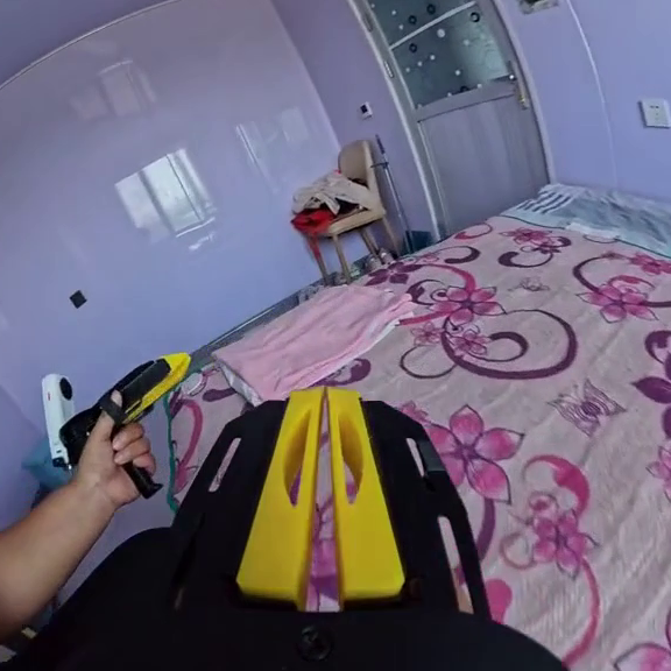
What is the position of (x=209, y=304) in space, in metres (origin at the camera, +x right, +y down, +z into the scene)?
(-0.824, -0.220, 2.074)

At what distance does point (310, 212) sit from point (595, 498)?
2049mm

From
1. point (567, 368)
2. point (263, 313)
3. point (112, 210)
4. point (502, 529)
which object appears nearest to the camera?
point (502, 529)

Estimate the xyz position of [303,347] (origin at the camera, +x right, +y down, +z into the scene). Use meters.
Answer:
(-0.050, 0.018, 0.510)

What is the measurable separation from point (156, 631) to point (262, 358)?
48.2 cm

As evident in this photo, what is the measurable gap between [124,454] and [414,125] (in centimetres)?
187.0

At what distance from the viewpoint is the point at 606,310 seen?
1.255 feet

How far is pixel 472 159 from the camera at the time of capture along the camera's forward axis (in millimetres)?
1368

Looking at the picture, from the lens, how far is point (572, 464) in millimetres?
234

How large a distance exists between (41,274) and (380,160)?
2175 millimetres

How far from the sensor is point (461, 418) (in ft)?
1.071

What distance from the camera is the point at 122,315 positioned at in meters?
1.829

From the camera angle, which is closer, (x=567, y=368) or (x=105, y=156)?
(x=567, y=368)

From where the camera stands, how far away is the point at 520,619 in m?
0.145

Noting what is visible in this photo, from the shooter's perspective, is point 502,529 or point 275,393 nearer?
point 502,529

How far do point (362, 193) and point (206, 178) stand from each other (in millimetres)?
974

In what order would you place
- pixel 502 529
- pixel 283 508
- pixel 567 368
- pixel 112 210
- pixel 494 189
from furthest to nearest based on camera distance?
pixel 112 210 → pixel 494 189 → pixel 567 368 → pixel 502 529 → pixel 283 508

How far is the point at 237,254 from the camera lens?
208.2 cm

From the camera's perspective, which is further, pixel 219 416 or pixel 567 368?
pixel 219 416

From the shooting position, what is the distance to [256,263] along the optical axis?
215.3 centimetres

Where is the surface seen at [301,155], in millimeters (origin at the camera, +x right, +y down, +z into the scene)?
(-222, -1248, 2118)

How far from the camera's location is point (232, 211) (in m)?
2.015

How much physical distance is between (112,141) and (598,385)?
2435 mm
